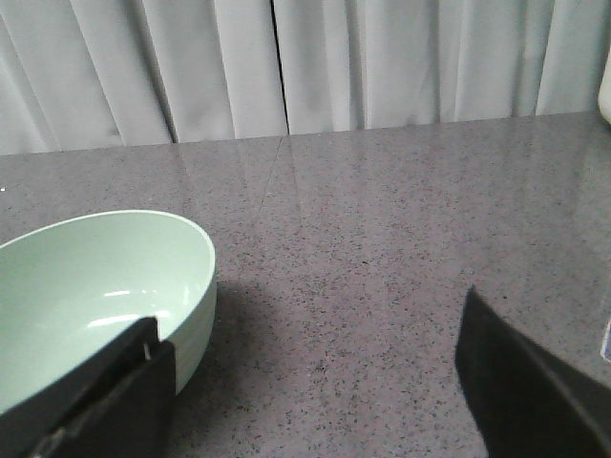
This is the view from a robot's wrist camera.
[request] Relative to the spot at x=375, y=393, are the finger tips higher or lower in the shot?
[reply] Higher.
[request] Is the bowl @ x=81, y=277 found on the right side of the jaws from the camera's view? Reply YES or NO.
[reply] NO.
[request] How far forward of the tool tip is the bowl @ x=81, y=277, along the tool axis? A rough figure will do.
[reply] 25 centimetres.
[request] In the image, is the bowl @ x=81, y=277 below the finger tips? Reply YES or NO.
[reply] NO.
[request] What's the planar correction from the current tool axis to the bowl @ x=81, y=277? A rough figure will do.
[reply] 19 centimetres to the left; 11 centimetres down.
